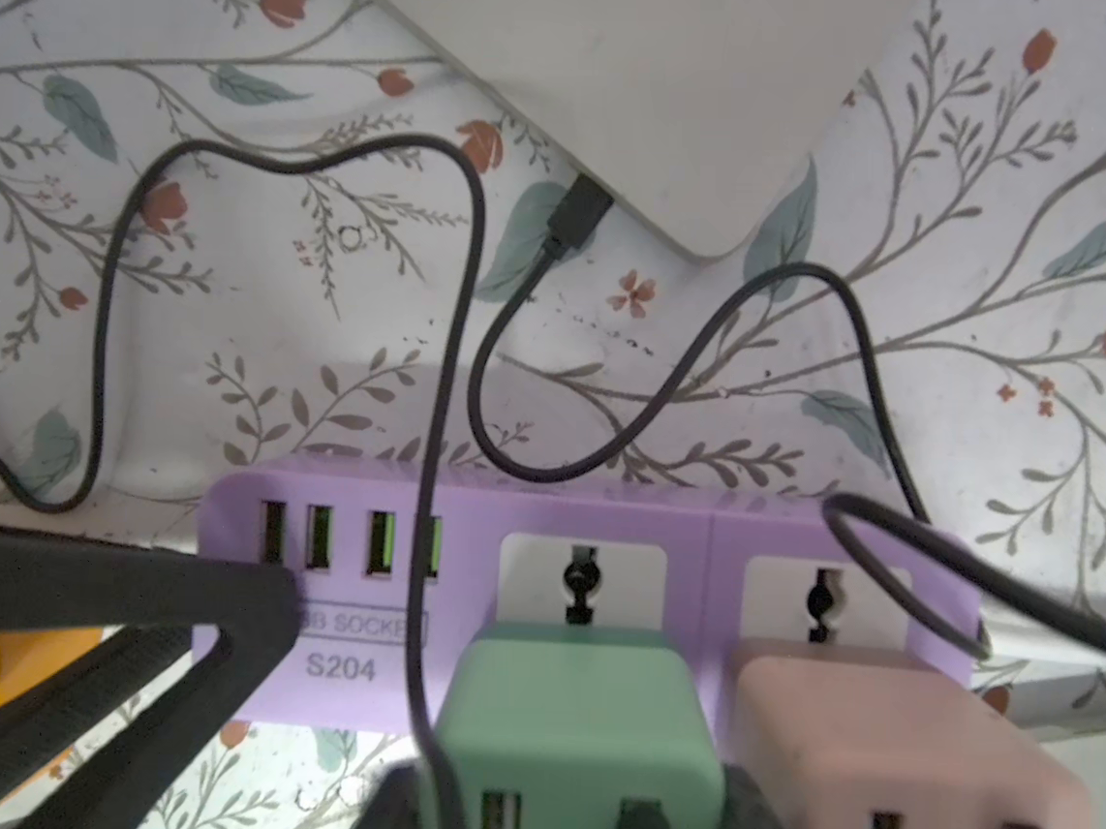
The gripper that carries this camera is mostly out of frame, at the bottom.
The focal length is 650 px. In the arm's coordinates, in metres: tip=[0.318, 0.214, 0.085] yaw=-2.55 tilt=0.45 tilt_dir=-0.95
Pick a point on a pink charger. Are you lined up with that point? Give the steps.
Pink charger: at (894, 777)
Spot straight below the gripper: (571, 812)
Gap right in the image ≈ 0.046 m
Gap up in the image ≈ 0.005 m
Image right, in the arm's axes = (cos(yaw), sin(yaw)) = (cos(-2.55), sin(-2.55)) = (-0.830, -0.558)
Image up, in the arm's axes = (-sin(yaw), cos(yaw)) = (0.558, -0.830)
Move = gap right × image right + gap up × image up = 0.046 × (-0.830, -0.558) + 0.005 × (0.558, -0.830) = (-0.035, -0.030) m
Target = tip + move = (0.318, 0.214) + (-0.035, -0.030) = (0.283, 0.184) m
Length of the move = √((-0.035)² + (-0.030)²) = 0.046 m
Lined up (within 0.02 m)? 0.046 ≥ 0.02, so no
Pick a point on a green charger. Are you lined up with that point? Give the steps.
Green charger: at (570, 727)
Spot straight below the gripper: (571, 812)
Gap right in the image ≈ -0.001 m
Gap up in the image ≈ 0.014 m
Image right, in the arm's axes = (cos(yaw), sin(yaw)) = (cos(-2.55), sin(-2.55)) = (-0.830, -0.558)
Image up, in the arm's axes = (-sin(yaw), cos(yaw)) = (0.558, -0.830)
Move = gap right × image right + gap up × image up = -0.001 × (-0.830, -0.558) + 0.014 × (0.558, -0.830) = (0.009, -0.011) m
Target = tip + move = (0.318, 0.214) + (0.009, -0.011) = (0.327, 0.203) m
Length of the move = √(0.009² + (-0.011)²) = 0.014 m
Lined up (within 0.02 m)? 0.014 < 0.02, so yes
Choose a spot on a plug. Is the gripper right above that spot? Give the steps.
Plug: at (577, 219)
Spot straight below the gripper: (571, 812)
Gap right in the image ≈ 0.000 m
Gap up in the image ≈ 0.098 m
Image right, in the arm's axes = (cos(yaw), sin(yaw)) = (cos(-2.55), sin(-2.55)) = (-0.830, -0.558)
Image up, in the arm's axes = (-sin(yaw), cos(yaw)) = (0.558, -0.830)
Move = gap right × image right + gap up × image up = 0.000 × (-0.830, -0.558) + 0.098 × (0.558, -0.830) = (0.055, -0.081) m
Target = tip + move = (0.318, 0.214) + (0.055, -0.081) = (0.373, 0.133) m
Length of the move = √(0.055² + (-0.081)²) = 0.098 m
Lined up (within 0.02 m)? 0.098 ≥ 0.02, so no
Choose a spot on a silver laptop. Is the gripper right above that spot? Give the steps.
Silver laptop: at (632, 22)
Spot straight below the gripper: (571, 812)
Gap right in the image ≈ 0.012 m
Gap up in the image ≈ 0.139 m
Image right, in the arm's axes = (cos(yaw), sin(yaw)) = (cos(-2.55), sin(-2.55)) = (-0.830, -0.558)
Image up, in the arm's axes = (-sin(yaw), cos(yaw)) = (0.558, -0.830)
Move = gap right × image right + gap up × image up = 0.012 × (-0.830, -0.558) + 0.139 × (0.558, -0.830) = (0.068, -0.122) m
Target = tip + move = (0.318, 0.214) + (0.068, -0.122) = (0.386, 0.092) m
Length of the move = √(0.068² + (-0.122)²) = 0.140 m
Lined up (within 0.02 m)? 0.140 ≥ 0.02, so no
